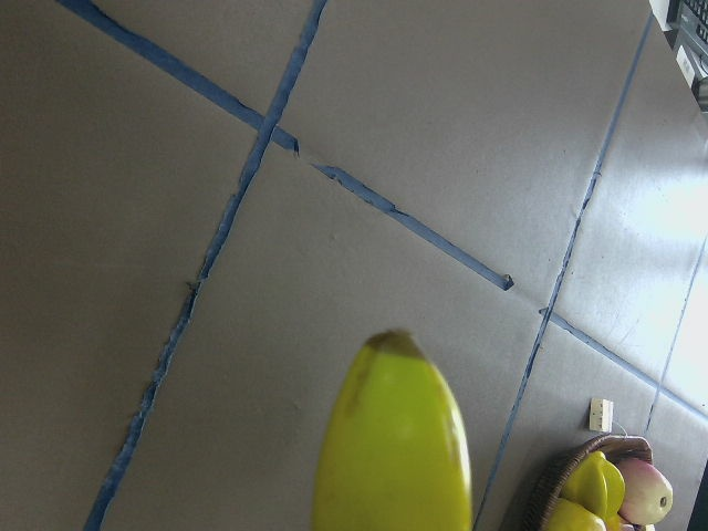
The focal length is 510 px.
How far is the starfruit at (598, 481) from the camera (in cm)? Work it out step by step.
Real size ≈ 5.9 cm
Opposite edges: (585, 508), (609, 462)
Size in pixels = sqrt((609 - 585)^2 + (508 - 462)^2) = 52 px
Depth = focal length * real size / size in pixels = 510 * 5.9 / 52 = 57.9 cm
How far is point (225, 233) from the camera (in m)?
0.320
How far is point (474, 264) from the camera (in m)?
0.480
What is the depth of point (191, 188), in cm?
30.2
